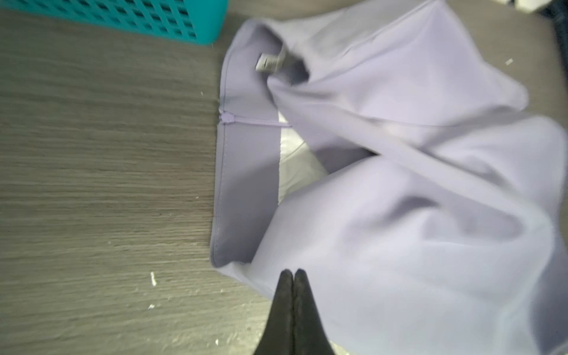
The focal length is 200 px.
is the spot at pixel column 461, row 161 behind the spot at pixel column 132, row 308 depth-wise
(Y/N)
Y
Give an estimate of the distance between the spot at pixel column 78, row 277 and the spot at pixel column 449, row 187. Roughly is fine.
about 31 cm
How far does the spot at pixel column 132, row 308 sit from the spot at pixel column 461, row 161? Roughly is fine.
about 31 cm
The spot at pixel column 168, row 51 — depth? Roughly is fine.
about 18 cm
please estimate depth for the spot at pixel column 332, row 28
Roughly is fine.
about 19 cm
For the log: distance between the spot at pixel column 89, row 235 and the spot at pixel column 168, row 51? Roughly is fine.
about 15 cm
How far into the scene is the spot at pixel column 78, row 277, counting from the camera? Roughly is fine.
about 14 cm
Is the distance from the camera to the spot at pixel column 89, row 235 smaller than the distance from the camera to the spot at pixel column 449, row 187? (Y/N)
Y
